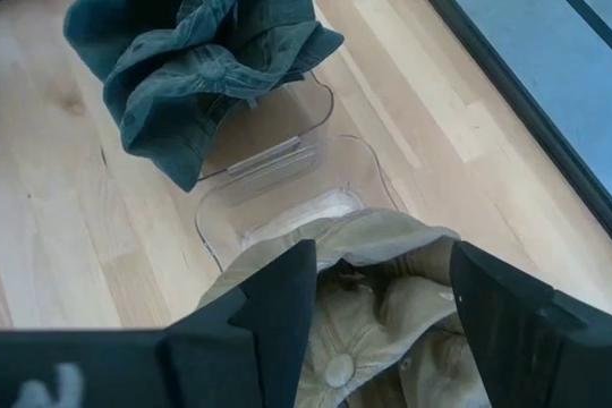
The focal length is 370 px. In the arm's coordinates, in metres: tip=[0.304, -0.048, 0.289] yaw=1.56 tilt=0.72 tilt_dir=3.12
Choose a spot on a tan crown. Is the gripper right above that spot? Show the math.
Tan crown: at (375, 288)
Spot straight below the gripper: (369, 305)
Error right in the image ≈ 0.005 m
Error up in the image ≈ 0.012 m
Image right, in the arm's axes = (cos(yaw), sin(yaw)) = (cos(1.56), sin(1.56)) = (0.011, 1.000)
Image up, in the arm's axes = (-sin(yaw), cos(yaw)) = (-1.000, 0.011)
Move = error right × image right + error up × image up = 0.005 × (0.011, 1.000) + 0.012 × (-1.000, 0.011) = (-0.012, 0.005) m
New position = tip + move = (0.304, -0.048) + (-0.012, 0.005) = (0.292, -0.043) m
Distance to move = √((-0.012)² + 0.005²) = 0.013 m
Lined up (within 0.02 m)? 0.013 < 0.02, so yes
